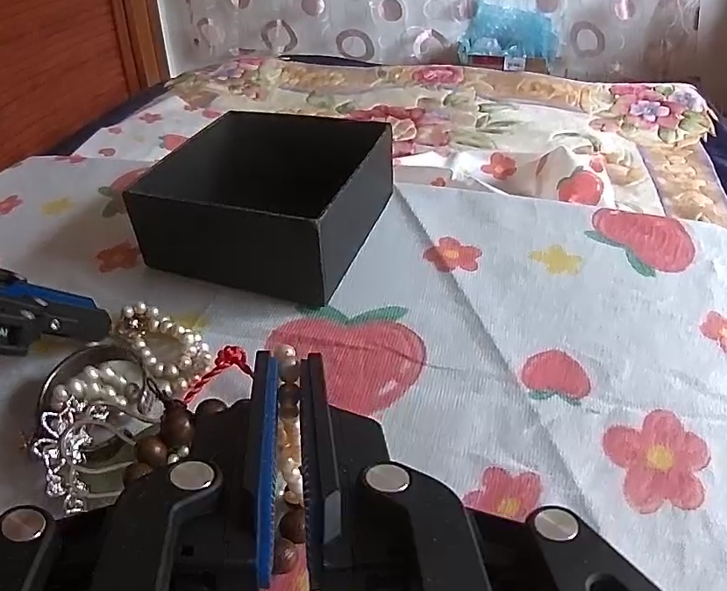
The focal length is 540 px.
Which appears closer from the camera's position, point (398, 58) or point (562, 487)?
point (562, 487)

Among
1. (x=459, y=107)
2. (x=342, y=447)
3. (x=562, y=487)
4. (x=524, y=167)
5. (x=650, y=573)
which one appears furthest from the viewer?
(x=459, y=107)

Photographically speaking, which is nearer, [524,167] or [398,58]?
[524,167]

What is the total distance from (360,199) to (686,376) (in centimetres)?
20.4

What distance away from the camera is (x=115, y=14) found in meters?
1.135

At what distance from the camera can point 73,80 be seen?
1053 mm

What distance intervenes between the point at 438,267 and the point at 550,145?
85.3 centimetres

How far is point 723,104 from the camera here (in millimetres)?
1723

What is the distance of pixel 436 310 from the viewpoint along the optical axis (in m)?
0.283

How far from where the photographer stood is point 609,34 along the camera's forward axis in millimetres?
1697

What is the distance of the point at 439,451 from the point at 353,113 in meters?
1.084

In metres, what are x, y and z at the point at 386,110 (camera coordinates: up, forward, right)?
(0.423, 1.197, 0.059)

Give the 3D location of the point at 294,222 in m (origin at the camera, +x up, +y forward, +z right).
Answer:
(0.035, 0.254, -0.033)

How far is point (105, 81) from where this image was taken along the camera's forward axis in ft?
3.825

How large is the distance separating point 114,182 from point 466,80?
1094mm

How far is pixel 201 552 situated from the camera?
0.216ft

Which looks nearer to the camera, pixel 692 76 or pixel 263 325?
pixel 263 325

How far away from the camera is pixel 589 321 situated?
271 millimetres

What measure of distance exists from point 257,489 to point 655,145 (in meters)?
1.209

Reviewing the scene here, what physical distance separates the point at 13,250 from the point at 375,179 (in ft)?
0.881

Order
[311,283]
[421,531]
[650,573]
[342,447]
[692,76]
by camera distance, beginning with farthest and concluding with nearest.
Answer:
[692,76] → [311,283] → [650,573] → [342,447] → [421,531]

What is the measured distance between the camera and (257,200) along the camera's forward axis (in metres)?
0.386

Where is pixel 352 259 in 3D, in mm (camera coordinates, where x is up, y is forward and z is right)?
(21, 313, -6)
